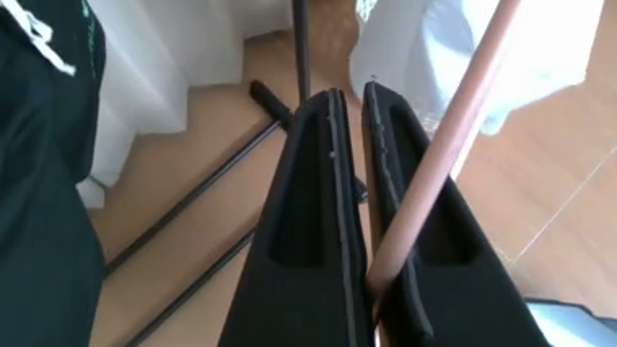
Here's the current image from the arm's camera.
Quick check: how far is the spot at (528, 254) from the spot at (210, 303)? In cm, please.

About 74.2 centimeters.

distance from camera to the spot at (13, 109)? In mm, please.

The camera is 443 millimeters from the spot at (13, 109).

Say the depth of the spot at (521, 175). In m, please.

1.309 meters, roughly.

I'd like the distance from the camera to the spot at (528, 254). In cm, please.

It's roughly 124.9 centimeters from the lens.

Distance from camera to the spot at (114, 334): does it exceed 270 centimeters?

Nope

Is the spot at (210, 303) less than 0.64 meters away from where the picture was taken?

Nope

